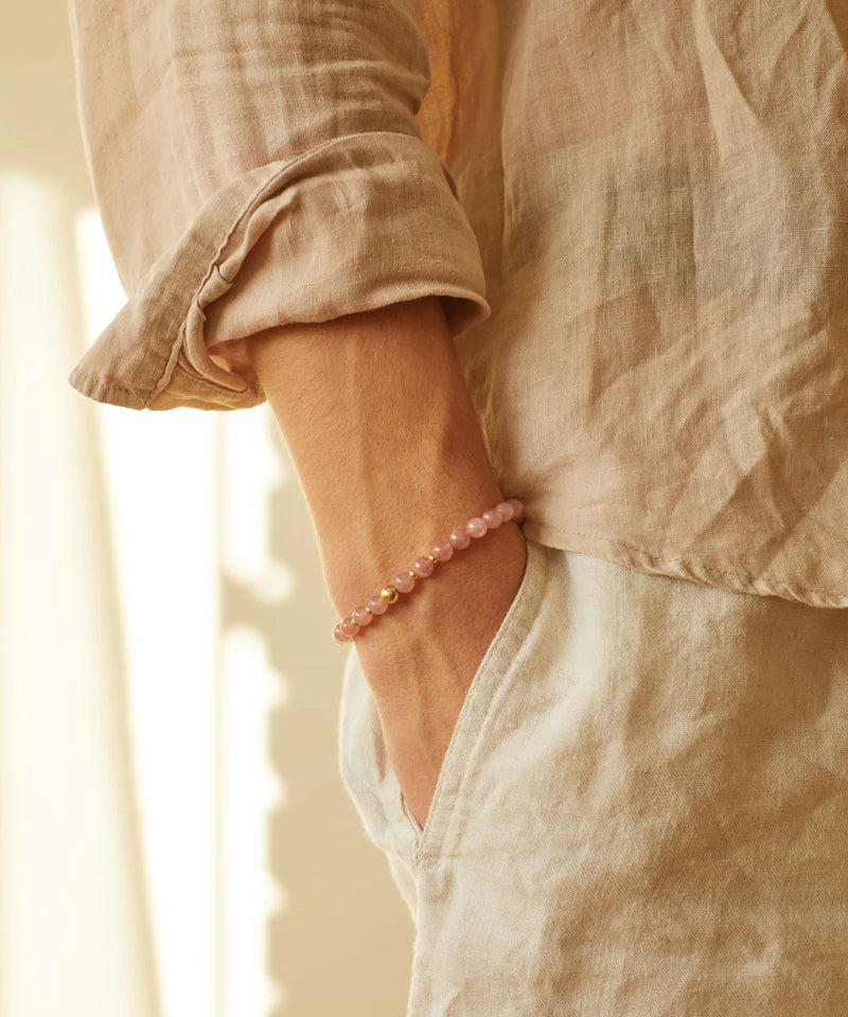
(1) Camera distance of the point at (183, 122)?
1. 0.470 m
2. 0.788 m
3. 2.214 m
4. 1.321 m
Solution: 1
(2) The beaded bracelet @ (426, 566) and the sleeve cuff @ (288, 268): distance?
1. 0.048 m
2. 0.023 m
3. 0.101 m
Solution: 3
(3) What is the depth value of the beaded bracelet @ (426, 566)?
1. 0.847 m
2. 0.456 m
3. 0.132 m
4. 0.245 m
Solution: 2
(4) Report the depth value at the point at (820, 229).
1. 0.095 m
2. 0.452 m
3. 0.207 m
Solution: 2
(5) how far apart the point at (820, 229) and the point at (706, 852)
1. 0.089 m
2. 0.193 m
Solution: 2
